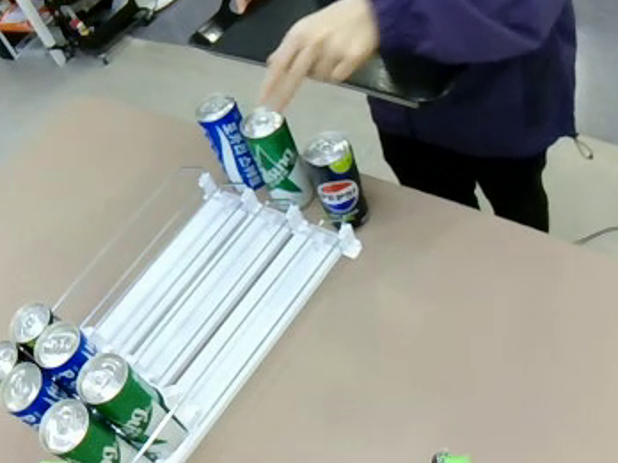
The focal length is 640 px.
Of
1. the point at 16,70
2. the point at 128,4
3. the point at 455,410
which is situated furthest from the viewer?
the point at 16,70

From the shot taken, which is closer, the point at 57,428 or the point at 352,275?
the point at 57,428

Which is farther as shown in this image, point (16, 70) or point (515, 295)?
point (16, 70)

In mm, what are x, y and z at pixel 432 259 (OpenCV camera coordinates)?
(135, 30, 698)

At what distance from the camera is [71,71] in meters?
3.038

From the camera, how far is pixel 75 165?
3.291 ft

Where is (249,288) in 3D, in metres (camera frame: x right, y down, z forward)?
(-0.068, 0.065, 0.737)

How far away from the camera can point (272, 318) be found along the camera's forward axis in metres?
0.701

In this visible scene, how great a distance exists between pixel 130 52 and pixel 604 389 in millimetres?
2870

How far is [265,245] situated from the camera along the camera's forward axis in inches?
30.38

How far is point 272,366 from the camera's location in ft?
2.188

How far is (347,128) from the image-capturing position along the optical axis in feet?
7.302

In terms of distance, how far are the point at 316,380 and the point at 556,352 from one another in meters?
0.242

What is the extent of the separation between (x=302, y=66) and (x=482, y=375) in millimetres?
345

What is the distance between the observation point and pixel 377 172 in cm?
205.1

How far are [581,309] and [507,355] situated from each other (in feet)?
0.305

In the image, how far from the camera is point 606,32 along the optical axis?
7.283 ft

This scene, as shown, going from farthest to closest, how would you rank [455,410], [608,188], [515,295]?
1. [608,188]
2. [515,295]
3. [455,410]

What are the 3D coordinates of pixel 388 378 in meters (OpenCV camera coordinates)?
(0.079, 0.145, 0.624)

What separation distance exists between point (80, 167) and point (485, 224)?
2.099ft

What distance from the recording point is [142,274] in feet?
2.633

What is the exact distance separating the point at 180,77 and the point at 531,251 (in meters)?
2.284

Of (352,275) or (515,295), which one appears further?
(352,275)
